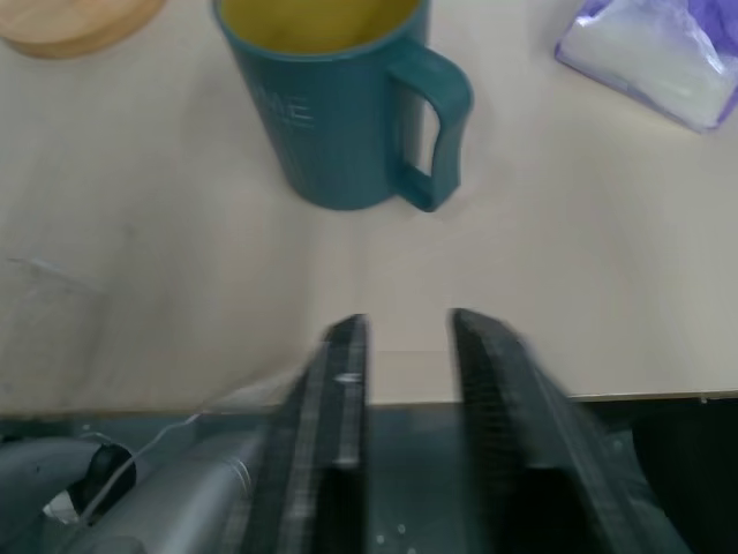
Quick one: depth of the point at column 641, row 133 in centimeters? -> 22.3
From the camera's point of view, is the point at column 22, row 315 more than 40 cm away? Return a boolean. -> False
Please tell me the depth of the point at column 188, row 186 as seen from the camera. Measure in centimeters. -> 24.0
